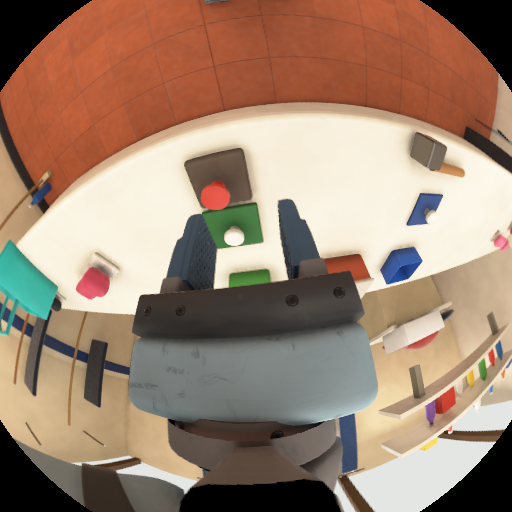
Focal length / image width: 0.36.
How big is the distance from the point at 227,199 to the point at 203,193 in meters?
0.03

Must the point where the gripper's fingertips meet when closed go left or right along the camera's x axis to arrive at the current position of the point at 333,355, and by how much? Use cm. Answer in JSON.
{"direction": "right", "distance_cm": 3.3}

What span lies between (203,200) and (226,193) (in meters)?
0.03

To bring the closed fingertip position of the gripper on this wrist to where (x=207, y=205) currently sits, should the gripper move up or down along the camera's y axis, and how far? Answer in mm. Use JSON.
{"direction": "up", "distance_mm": 43}

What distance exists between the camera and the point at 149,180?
0.24 metres

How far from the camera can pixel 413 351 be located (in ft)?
5.08

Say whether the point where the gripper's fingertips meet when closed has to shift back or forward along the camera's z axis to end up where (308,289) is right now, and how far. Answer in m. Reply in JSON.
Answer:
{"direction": "back", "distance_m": 0.065}

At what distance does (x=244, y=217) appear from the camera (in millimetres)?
302

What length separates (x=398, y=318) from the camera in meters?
1.15

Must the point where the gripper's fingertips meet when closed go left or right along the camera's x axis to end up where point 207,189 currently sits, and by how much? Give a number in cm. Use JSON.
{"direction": "left", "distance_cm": 4.9}

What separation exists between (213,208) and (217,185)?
0.108ft

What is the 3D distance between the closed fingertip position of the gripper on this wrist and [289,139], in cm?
16.5

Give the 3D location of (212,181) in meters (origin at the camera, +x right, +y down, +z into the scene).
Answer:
(-0.062, -0.105, 0.240)

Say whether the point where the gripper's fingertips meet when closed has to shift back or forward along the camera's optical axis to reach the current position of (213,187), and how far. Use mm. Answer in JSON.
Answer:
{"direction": "forward", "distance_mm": 71}

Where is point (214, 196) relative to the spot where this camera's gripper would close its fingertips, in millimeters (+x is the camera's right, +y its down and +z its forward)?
(-41, -51, 80)

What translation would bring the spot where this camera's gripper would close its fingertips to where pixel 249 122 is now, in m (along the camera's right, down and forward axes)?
(0.000, -0.148, 0.060)

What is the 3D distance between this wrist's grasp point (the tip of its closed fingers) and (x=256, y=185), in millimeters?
160

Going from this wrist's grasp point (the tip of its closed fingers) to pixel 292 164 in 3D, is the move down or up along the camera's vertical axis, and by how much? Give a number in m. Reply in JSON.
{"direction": "up", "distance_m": 0.111}

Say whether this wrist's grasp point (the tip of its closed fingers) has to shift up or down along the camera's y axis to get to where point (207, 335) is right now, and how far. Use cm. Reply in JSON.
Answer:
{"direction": "down", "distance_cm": 4.9}

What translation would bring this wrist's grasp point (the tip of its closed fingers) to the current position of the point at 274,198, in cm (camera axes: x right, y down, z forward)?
(3.8, -7.2, 15.5)
